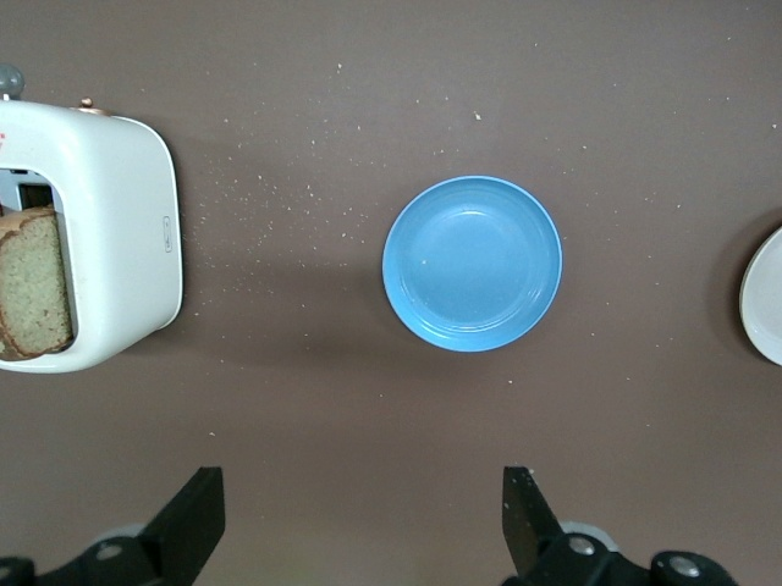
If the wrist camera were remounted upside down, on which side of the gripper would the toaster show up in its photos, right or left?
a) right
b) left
a
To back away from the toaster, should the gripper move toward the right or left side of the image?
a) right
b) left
a
